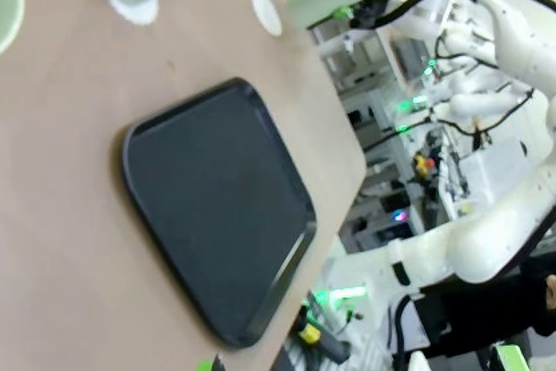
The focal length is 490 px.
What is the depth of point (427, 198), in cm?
257.0
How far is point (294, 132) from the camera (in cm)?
81.2
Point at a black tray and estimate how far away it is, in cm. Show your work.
Location: (219, 194)
Opposite edges: (175, 107), (275, 308)
Apparent size = sqrt((275 - 175)**2 + (308 - 107)**2) = 225 px
Real size ~ 26.3 cm
Distance from the camera = focal length * real size / apparent size = 490 * 26.3 / 225 = 57.3 cm
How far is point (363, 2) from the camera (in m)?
0.911
